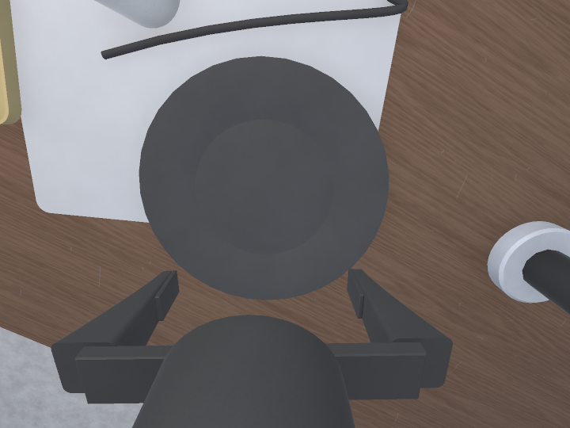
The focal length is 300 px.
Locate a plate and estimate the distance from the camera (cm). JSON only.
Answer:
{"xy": [264, 177], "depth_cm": 31.0}

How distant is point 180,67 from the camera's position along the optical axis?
0.922 ft

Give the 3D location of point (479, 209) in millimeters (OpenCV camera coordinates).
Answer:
(207, -5, 324)

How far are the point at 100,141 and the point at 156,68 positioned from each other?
0.093 metres

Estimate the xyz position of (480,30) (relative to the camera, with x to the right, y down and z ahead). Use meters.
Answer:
(0.173, -0.162, 0.269)

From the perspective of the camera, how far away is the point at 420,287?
0.357m

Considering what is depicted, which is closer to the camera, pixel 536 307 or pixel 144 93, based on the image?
pixel 144 93

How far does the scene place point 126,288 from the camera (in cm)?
36.5

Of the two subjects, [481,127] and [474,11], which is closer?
[474,11]

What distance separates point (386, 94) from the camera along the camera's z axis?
288 millimetres

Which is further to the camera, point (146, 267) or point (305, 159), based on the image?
point (146, 267)

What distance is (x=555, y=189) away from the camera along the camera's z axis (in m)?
0.316

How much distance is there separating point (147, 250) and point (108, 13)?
0.231 metres

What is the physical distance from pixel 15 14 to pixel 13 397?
1.810 meters

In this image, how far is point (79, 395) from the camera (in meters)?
1.378

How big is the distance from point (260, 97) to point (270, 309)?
0.242 meters

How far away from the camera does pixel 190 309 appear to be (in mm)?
373

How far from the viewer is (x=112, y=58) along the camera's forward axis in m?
0.279
